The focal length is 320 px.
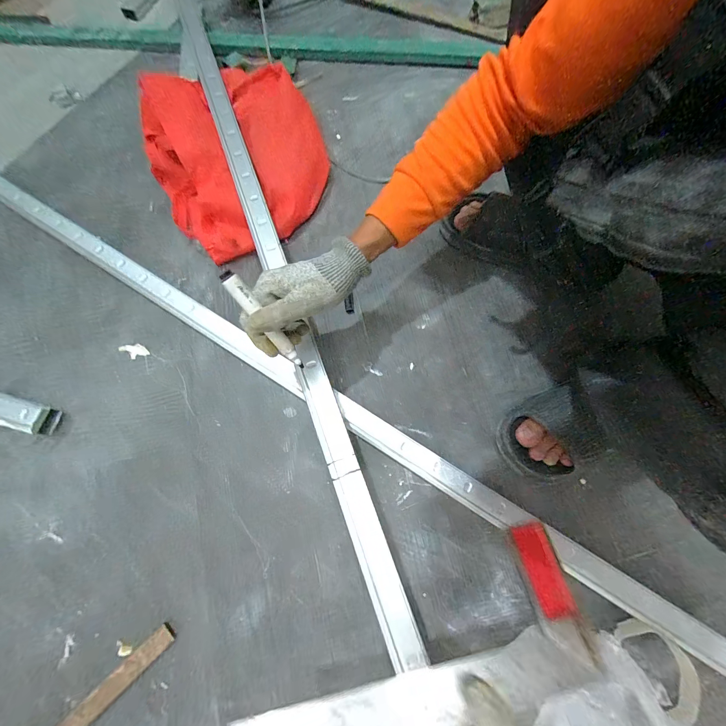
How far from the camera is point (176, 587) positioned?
1.396 ft

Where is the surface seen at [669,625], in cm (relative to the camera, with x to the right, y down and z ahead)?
(39.0, 33.4, 40.3)

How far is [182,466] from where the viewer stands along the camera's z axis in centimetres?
46.3

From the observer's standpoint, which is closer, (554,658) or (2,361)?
(554,658)

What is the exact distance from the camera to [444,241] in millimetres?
557

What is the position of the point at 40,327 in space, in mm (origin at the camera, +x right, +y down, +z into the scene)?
(-550, -60, 540)

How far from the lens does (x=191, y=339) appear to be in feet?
1.707

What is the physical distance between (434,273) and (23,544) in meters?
0.738

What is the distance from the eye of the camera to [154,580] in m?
0.427

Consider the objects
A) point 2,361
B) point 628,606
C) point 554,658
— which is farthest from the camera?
point 2,361

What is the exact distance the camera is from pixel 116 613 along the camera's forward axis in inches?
16.50

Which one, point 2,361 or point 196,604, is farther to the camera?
point 2,361

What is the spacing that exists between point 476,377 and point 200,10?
1.030m

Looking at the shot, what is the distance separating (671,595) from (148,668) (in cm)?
68.2

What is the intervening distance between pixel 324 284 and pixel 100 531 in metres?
0.469

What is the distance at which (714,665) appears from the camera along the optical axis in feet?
1.286

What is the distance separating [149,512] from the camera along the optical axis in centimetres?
44.5

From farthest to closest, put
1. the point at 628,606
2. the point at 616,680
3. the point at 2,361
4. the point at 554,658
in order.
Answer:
the point at 2,361, the point at 628,606, the point at 616,680, the point at 554,658

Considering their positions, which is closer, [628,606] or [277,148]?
[628,606]

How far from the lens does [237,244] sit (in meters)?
0.551

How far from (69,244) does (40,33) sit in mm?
549

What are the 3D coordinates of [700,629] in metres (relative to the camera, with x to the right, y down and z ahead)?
(0.428, 0.338, 0.401)

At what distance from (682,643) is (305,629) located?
47.6 cm
